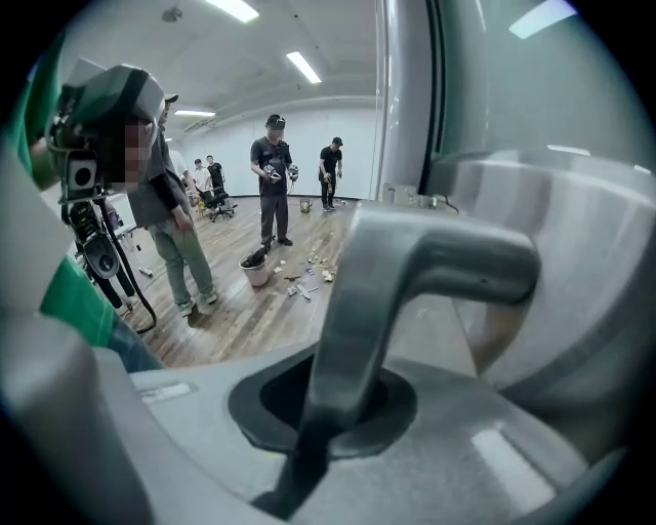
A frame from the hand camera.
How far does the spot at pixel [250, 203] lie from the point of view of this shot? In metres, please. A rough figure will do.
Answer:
4.2 m.
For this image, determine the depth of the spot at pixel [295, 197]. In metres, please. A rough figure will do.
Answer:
4.5 m.
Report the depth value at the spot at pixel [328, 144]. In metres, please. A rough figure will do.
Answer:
3.5 m.
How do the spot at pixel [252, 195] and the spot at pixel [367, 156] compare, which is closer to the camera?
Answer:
The spot at pixel [367, 156].
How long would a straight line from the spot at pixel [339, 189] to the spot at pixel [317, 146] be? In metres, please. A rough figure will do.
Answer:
1.3 m.
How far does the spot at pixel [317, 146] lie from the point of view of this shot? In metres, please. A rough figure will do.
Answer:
3.5 m.
